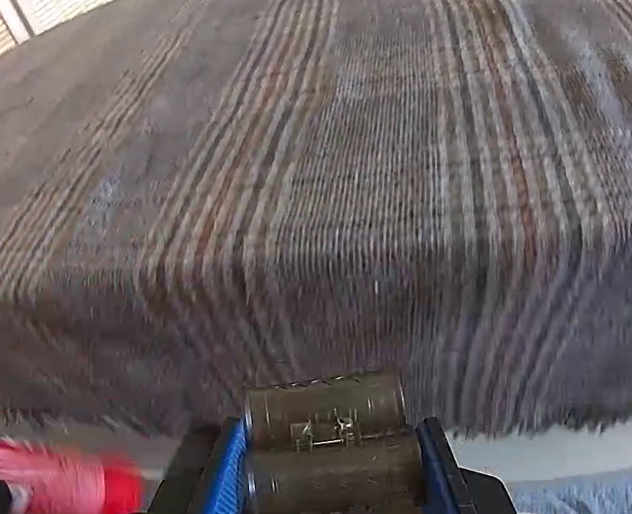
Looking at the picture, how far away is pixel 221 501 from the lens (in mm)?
86

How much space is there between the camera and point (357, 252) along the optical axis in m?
0.179

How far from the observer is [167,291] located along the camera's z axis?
0.199 meters

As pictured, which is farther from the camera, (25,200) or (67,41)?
(67,41)

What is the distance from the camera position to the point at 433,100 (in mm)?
229

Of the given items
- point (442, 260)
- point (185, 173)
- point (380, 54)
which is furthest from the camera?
point (380, 54)

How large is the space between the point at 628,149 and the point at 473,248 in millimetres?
85

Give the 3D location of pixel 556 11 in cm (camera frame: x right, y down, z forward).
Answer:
(15.1, -16.1, 27.5)

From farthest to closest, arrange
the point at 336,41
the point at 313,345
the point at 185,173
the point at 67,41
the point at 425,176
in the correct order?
the point at 67,41
the point at 336,41
the point at 185,173
the point at 313,345
the point at 425,176

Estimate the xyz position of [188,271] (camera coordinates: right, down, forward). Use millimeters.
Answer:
(-50, 5, 195)

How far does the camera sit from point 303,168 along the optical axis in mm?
216

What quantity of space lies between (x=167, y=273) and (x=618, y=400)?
0.800ft

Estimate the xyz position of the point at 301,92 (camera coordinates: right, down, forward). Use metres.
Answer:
(-0.008, -0.088, 0.263)

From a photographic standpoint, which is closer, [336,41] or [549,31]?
[549,31]

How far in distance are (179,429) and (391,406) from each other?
243 mm

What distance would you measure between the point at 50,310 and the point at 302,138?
0.144 meters

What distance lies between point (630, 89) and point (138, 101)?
0.292 m

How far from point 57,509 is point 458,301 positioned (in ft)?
0.561

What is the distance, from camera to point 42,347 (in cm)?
24.7

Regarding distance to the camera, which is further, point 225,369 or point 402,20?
point 402,20

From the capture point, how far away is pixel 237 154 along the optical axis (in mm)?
238

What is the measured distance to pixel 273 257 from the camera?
18.7cm

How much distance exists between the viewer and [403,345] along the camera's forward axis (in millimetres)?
209
